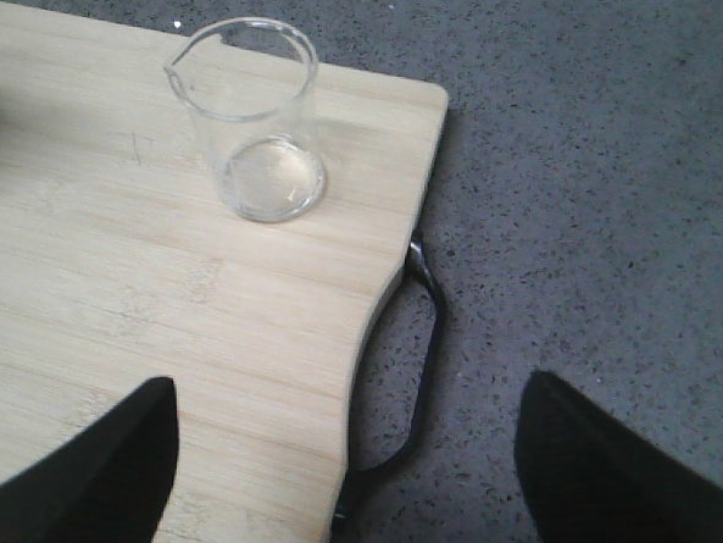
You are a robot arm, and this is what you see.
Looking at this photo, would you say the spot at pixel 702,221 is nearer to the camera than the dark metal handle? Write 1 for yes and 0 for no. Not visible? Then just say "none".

0.

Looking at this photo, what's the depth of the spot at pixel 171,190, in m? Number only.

0.245

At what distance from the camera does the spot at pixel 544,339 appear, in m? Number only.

0.230

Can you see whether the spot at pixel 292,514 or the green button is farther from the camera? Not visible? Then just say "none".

none

